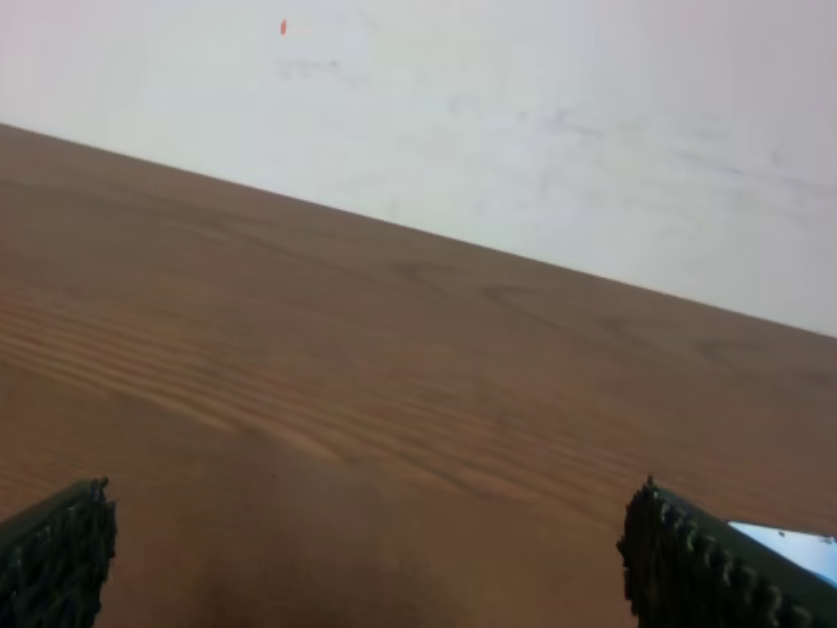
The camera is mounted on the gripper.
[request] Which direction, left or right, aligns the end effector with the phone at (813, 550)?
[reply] Right
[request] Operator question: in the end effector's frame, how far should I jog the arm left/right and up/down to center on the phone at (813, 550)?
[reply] Right: 25.1 cm; down: 19.0 cm
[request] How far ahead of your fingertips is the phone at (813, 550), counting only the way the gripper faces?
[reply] 15.8 cm
